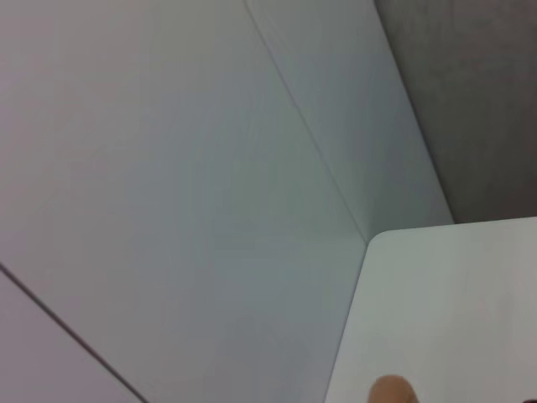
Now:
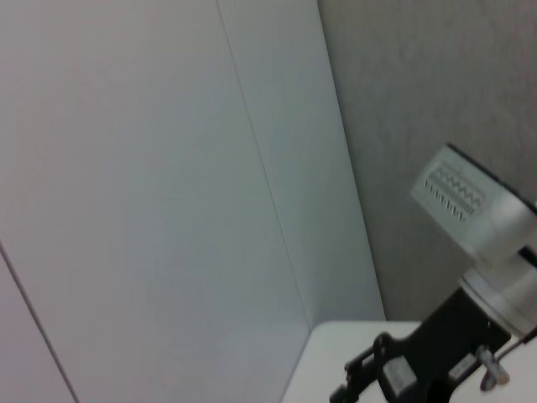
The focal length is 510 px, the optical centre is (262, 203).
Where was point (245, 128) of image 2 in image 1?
[264, 57]
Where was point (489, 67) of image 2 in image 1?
out of view
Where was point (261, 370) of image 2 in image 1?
[324, 300]
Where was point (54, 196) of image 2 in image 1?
[73, 220]
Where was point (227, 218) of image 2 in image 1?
[262, 166]
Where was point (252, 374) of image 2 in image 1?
[315, 307]
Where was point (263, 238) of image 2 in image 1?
[304, 170]
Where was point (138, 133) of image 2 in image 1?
[145, 116]
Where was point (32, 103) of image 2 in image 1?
[20, 131]
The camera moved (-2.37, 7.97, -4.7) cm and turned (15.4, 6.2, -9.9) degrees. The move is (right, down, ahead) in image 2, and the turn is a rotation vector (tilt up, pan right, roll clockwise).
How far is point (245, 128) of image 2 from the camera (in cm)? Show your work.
In image 1: (264, 57)
Lens distortion: small
Without the rotation = (264, 57) rotated by (-15.4, -6.2, 9.9) degrees = (222, 195)
Parallax in y = 195 - 128 = 67 px
Pixels from centre = 195 - 203 = -8 px
Depth = (focal length × move down - pixels from centre × move ahead) / parallax = (510 × 7.97 - (-8) × (-4.7)) / 67 = (4064.7 - 37.6) / 67 = 4027.1 / 67 = 60.1 cm
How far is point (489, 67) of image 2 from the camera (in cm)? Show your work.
In image 1: out of view, so can't triangulate
Depth ≈ 75.2 cm
